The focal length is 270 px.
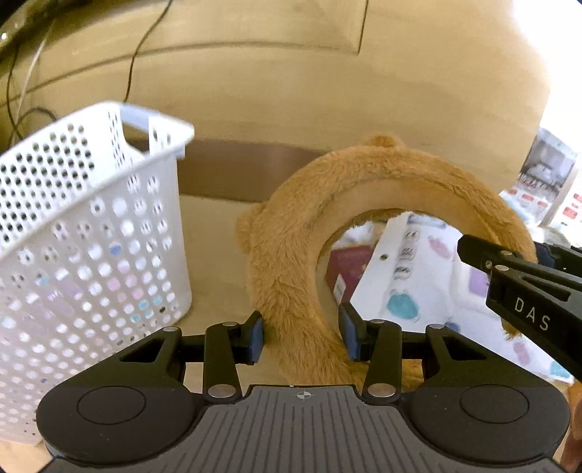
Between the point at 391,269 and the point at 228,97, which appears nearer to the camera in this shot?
the point at 391,269

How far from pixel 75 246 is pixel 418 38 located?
32.9cm

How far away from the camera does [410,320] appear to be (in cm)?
20.2

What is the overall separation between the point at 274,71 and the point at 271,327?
0.253 m

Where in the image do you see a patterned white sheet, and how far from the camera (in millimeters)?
[418, 277], 226 millimeters

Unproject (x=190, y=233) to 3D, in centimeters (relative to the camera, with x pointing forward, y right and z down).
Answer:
(31.8, -13.8, -1.8)

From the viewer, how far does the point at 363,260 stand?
257 mm

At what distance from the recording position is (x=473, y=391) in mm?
52

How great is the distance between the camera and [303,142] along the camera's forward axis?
0.304 metres

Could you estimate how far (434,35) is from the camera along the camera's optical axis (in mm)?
191

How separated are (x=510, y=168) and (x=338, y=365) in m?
0.363

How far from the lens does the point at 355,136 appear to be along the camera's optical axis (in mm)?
292

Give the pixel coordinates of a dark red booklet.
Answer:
(346, 269)

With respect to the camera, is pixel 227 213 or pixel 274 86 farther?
pixel 227 213

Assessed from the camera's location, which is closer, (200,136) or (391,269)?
(391,269)

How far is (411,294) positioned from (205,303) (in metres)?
0.193

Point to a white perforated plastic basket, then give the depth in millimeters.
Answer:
(87, 233), 103 millimeters

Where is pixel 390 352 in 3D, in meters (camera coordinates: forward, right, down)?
(0.078, 0.028, 0.033)

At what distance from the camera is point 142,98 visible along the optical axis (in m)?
0.260

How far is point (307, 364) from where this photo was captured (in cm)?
11.9
